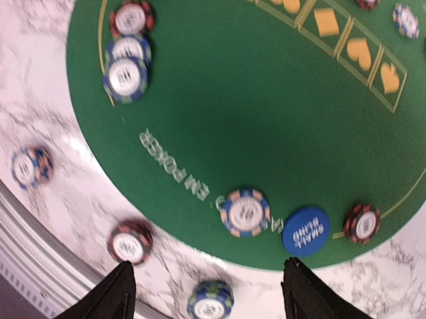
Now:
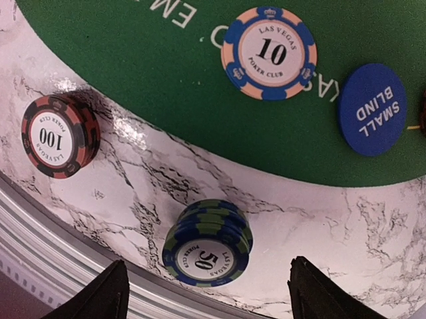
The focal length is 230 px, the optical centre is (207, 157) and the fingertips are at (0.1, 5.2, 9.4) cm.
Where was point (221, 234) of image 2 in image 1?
[217, 297]
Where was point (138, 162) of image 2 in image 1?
[174, 259]
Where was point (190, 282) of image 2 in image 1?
out of view
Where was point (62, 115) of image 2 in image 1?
[135, 237]
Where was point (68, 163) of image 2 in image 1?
[137, 260]
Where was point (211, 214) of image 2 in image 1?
[213, 287]
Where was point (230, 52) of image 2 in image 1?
[225, 214]
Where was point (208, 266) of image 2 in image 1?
[211, 314]
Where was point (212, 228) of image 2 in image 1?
[213, 294]
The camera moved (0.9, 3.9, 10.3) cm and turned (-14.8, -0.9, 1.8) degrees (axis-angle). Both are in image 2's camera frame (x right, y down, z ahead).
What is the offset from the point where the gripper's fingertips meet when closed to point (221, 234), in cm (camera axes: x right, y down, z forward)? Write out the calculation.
Match in image 1: (217, 297)
Lens distortion: too large to triangulate
Depth ≈ 9.1 cm
Right of the camera = (x − centre x) × depth ÷ focal length = (221 − 207) × 9.1 ÷ 230 = 0.6 cm
Down from the camera = (y − centre y) × depth ÷ focal length = (234 − 157) × 9.1 ÷ 230 = 3.0 cm
Offset = (right, down, depth) − fingertips = (0.6, 3.0, 9.1) − (0.1, 5.2, 9.4) = (0.5, -2.2, -0.3) cm
Would closing now pinch that exact spot? no
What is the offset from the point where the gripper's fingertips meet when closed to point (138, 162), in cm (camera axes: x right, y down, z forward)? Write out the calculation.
Match in image 1: (174, 259)
Lens distortion: small
Without the rotation = (174, 259) rotated by (14.8, 0.9, -1.8) degrees = (182, 195)
Shift in x = 182 − 138 = 44 px
Pixels from centre = 182 − 207 = -25 px
Depth = (focal length × move right − pixels from centre × move ahead) ÷ shift = (230 × 0.9 − (-25) × 10.3) ÷ 44 = (207 − (-257.5)) ÷ 44 = 464.5 ÷ 44 = 10.6 cm
Right of the camera = (x − centre x) × depth ÷ focal length = (138 − 207) × 10.6 ÷ 230 = -3.2 cm
Down from the camera = (y − centre y) × depth ÷ focal length = (162 − 157) × 10.6 ÷ 230 = 0.2 cm
Offset = (right, down, depth) − fingertips = (-3.2, 0.2, 10.6) − (0.1, 5.2, 9.4) = (-3.3, -5.0, 1.2) cm
Would closing now pinch that exact spot? no
